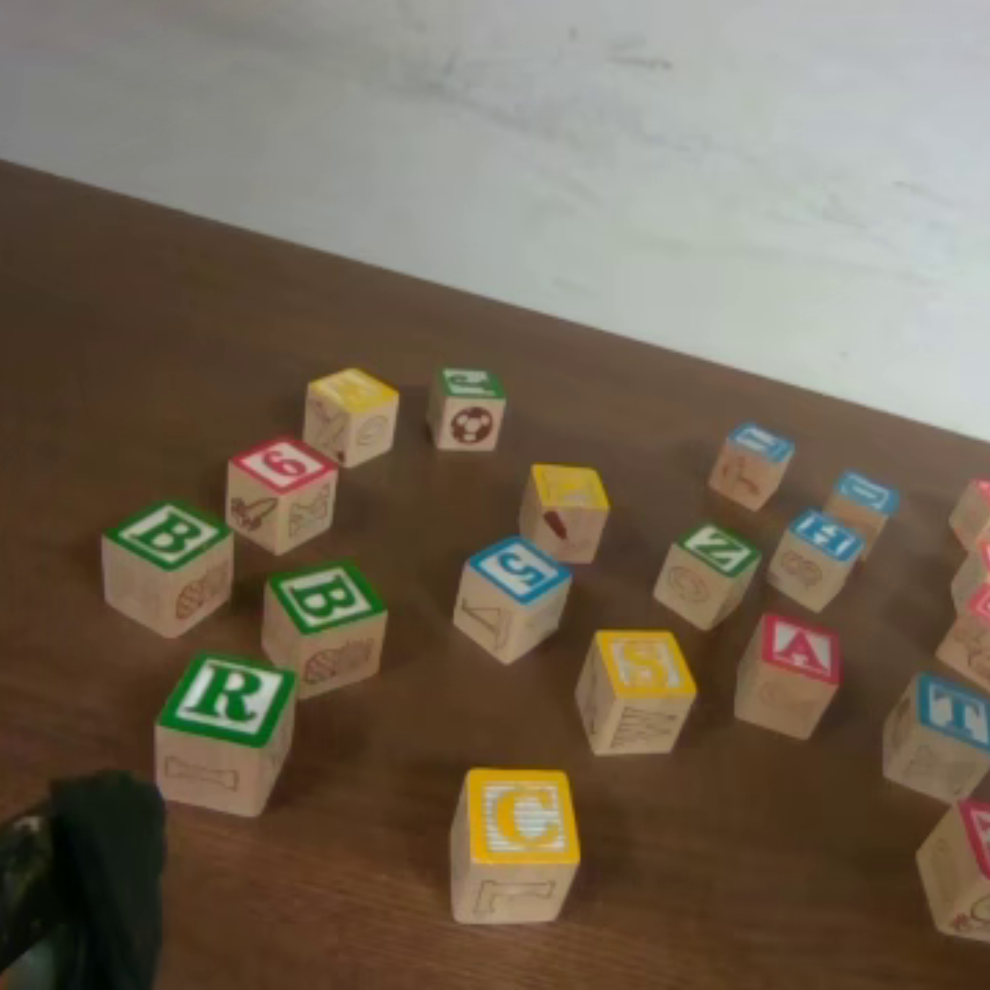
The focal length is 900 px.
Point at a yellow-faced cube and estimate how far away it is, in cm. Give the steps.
Location: (636, 683)
Edge pixels: (635, 631), (635, 752)
Size in pixels = 752 - 631 = 121 px
Physical size ≈ 4.1 cm
Depth = focal length · physical size / size in pixels = 900 · 4.1 / 121 = 30.5 cm
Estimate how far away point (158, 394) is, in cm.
41.7
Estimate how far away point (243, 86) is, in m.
0.548
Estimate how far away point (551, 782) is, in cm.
25.5
